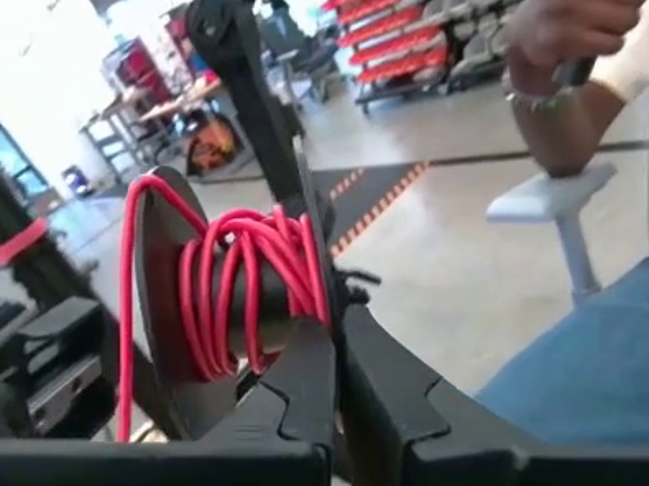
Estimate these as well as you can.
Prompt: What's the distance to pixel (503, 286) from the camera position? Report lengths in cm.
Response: Maybe 178.2 centimeters.

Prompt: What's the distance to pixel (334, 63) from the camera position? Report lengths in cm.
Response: Maybe 512.7 centimeters.

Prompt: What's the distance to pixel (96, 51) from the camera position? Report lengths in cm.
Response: Maybe 511.6 centimeters.

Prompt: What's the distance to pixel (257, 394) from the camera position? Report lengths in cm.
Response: Maybe 6.8 centimeters.

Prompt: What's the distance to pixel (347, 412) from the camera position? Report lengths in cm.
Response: Maybe 8.7 centimeters.

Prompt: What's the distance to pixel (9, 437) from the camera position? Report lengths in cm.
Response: Maybe 14.9 centimeters.

